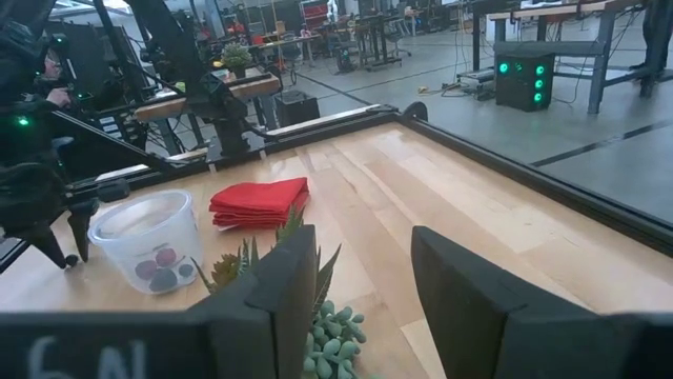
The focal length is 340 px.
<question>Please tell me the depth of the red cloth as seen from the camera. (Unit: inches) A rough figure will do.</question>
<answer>19 in, roughly.</answer>
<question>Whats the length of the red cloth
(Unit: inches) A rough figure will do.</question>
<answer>I'd put the red cloth at 5 in.</answer>
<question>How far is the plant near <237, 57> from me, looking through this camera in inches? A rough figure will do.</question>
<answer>Somewhere near 94 in.</answer>
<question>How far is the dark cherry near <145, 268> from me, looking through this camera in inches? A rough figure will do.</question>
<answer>About 14 in.</answer>
